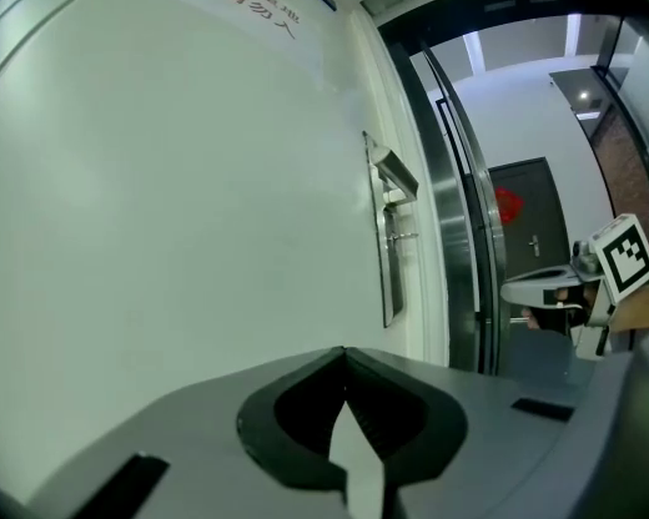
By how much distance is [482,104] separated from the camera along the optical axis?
2.053 metres

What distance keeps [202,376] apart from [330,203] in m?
0.195

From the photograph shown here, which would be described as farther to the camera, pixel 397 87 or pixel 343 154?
pixel 397 87

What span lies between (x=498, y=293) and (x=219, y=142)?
0.715 metres

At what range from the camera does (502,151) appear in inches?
78.42

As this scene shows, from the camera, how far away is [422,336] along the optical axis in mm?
309

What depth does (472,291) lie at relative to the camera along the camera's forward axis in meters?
0.474

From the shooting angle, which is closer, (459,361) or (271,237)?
(271,237)

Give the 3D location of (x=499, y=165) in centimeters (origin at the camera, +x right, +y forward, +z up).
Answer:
(274.6, 204.9, 148.6)

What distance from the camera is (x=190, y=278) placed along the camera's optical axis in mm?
107

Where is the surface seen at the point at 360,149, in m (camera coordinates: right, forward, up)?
(0.055, 0.274, 0.180)

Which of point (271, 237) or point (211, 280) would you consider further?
point (271, 237)

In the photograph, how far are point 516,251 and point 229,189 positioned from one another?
3427 millimetres

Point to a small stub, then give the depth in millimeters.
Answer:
[405,235], 304 millimeters

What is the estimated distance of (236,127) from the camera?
0.134 m

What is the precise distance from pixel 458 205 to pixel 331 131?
0.492 m

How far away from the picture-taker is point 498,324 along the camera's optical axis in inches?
17.06

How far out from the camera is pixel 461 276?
0.492 meters
